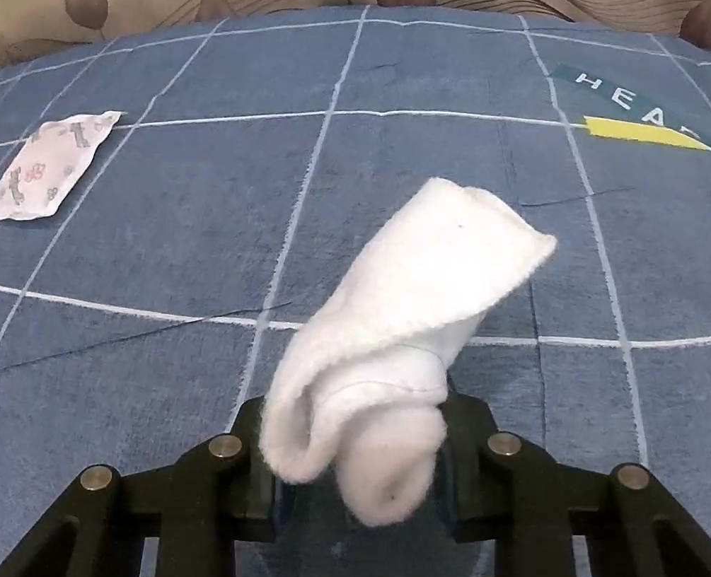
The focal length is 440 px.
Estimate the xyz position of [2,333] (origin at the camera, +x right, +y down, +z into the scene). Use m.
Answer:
(-0.157, 0.024, 0.147)

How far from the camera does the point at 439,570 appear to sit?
95mm

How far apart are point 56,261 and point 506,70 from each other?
10.50 inches

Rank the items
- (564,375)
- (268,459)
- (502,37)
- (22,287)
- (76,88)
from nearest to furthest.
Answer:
1. (268,459)
2. (564,375)
3. (22,287)
4. (502,37)
5. (76,88)

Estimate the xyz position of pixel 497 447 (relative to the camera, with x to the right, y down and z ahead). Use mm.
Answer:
(27, 31, 77)

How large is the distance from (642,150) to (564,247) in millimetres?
91

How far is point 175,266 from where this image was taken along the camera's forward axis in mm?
160

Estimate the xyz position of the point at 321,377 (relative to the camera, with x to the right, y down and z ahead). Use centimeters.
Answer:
(-0.6, 1.6, 7.9)

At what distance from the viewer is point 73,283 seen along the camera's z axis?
160 millimetres

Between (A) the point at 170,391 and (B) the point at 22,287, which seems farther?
(B) the point at 22,287

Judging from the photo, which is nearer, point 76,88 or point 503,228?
point 503,228

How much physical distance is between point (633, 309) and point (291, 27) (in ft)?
0.968

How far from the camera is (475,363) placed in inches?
5.08

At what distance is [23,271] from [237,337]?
12.7cm

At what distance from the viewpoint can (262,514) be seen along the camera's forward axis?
0.068 m

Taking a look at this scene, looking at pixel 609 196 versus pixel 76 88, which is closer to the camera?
pixel 609 196

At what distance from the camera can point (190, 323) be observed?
0.145 m

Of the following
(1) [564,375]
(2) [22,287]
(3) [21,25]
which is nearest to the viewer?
(1) [564,375]

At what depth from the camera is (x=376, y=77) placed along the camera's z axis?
0.229m

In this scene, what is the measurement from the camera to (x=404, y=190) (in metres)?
0.174

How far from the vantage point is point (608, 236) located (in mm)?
152

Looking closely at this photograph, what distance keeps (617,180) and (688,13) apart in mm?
265
